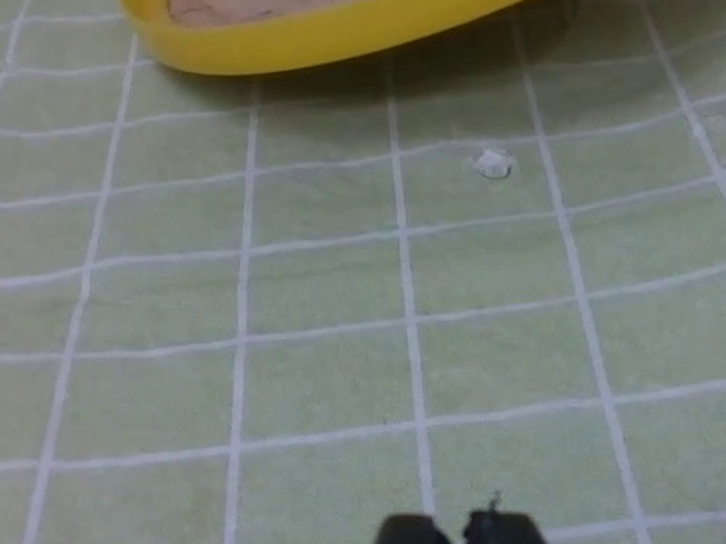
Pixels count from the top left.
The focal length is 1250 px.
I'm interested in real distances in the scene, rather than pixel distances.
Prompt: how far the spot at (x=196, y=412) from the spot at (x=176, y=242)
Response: Looks like 7.4 cm.

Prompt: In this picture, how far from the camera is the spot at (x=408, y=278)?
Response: Close to 36.2 cm.

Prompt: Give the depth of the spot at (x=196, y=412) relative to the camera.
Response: Close to 33.2 cm.

